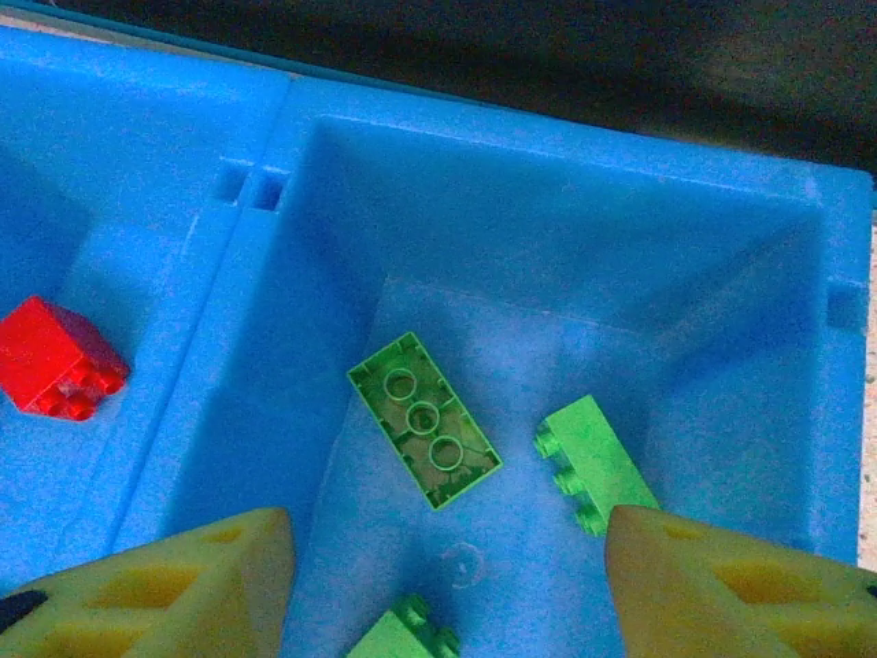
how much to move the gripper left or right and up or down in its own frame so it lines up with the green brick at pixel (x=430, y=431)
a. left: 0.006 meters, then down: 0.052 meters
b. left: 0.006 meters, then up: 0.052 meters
a. left: 0.006 meters, then down: 0.052 meters
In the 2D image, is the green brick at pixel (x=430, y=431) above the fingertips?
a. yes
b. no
a. yes
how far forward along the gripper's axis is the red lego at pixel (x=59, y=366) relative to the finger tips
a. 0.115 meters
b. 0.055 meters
a. 0.115 meters
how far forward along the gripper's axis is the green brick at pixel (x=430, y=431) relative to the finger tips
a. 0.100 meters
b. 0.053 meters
a. 0.100 meters
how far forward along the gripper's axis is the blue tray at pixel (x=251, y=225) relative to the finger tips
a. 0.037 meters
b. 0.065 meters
b. 0.065 meters
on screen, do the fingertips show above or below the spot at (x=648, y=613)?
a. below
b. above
b. above
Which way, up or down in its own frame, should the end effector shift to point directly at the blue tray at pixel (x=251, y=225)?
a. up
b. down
a. up
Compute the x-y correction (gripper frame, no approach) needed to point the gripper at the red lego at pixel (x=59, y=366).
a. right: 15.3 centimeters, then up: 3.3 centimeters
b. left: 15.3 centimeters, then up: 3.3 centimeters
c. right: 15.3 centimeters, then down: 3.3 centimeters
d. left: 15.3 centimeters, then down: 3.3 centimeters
d. left: 15.3 centimeters, then down: 3.3 centimeters
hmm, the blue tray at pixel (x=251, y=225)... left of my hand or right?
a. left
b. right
a. left
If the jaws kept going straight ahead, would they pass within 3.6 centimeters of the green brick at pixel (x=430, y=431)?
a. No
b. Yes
a. No
